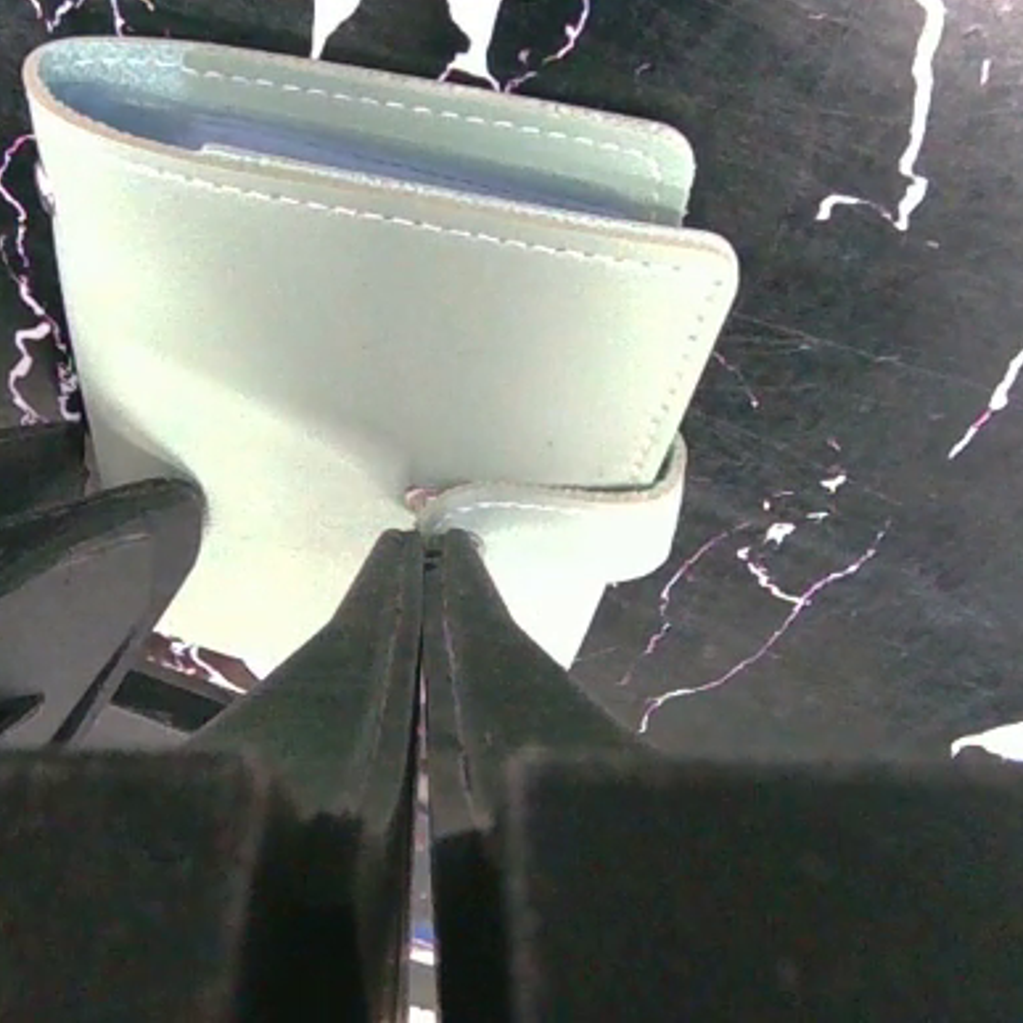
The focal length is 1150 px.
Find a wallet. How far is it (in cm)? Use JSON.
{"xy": [400, 289], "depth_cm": 13.1}
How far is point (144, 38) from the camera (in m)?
0.129
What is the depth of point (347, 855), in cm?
4.4
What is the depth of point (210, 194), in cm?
12.6
